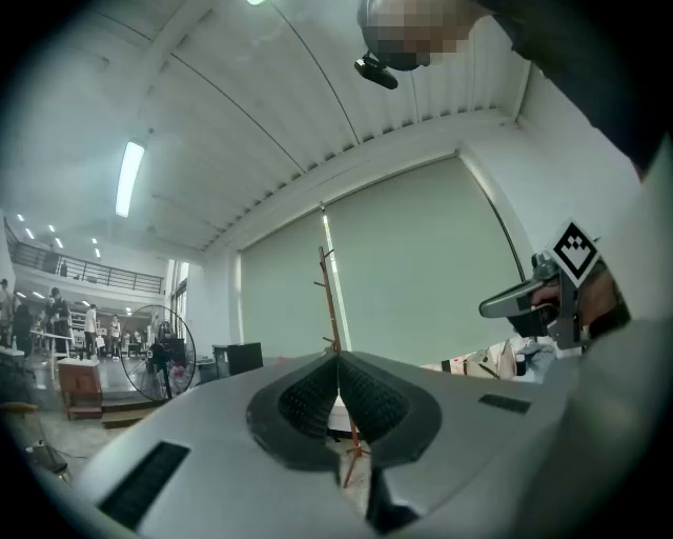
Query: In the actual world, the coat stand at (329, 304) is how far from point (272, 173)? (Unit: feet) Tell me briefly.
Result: Straight-line distance, the coat stand at (329, 304) to point (272, 173): 5.8 ft.
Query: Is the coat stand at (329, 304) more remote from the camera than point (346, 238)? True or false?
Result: false
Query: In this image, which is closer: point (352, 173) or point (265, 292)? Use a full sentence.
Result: The nearer to the camera, of point (352, 173) and point (265, 292), is point (352, 173).
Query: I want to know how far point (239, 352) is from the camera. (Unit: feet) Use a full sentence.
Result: The z-distance from the camera to point (239, 352) is 4.7 ft.
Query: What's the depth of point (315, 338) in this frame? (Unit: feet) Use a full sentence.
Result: Point (315, 338) has a depth from the camera of 5.6 ft.
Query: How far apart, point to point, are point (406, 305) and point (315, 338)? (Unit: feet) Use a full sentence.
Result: A straight line from point (406, 305) to point (315, 338) would be 3.4 ft long.
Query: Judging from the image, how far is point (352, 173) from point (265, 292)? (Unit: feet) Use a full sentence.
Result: The estimated distance from point (265, 292) to point (352, 173) is 6.5 ft.
